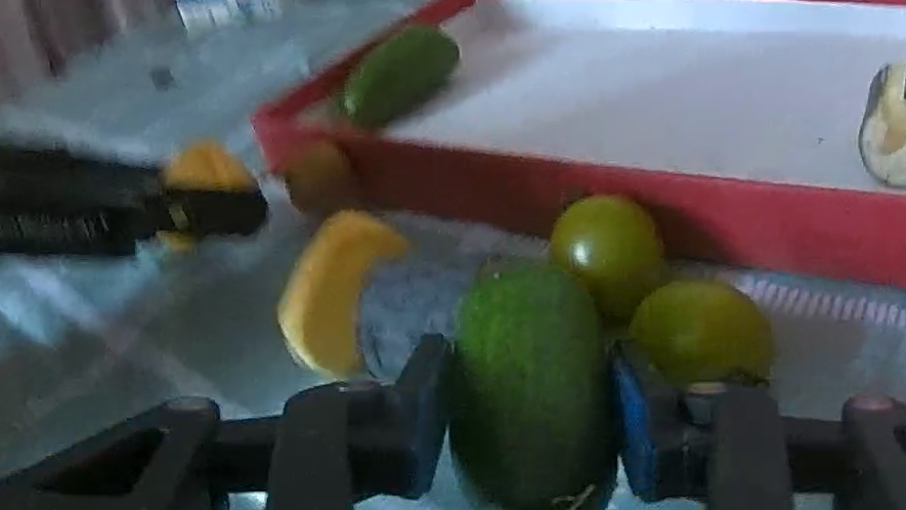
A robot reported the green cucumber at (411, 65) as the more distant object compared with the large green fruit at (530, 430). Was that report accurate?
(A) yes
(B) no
(A) yes
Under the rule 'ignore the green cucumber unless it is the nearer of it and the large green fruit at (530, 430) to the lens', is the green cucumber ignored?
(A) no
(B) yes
(B) yes
